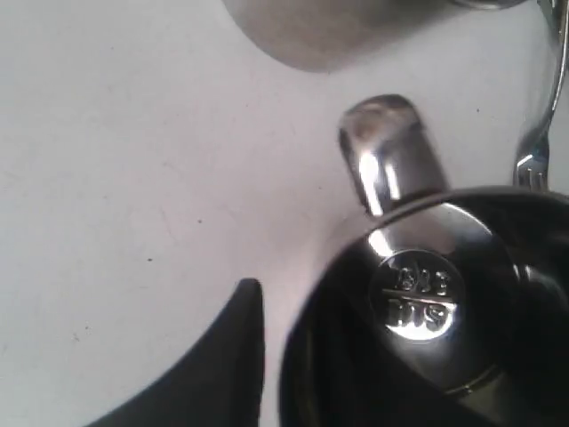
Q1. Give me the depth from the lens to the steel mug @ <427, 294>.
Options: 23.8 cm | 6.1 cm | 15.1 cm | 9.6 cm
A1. 15.1 cm

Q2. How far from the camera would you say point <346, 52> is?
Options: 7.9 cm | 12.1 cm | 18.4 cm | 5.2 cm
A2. 18.4 cm

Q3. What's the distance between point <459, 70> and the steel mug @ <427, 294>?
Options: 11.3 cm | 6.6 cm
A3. 11.3 cm

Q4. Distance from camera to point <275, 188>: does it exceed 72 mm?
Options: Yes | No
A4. Yes

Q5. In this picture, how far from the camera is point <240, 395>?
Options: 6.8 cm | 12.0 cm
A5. 6.8 cm

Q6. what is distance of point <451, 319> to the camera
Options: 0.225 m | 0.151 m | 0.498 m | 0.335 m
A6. 0.151 m

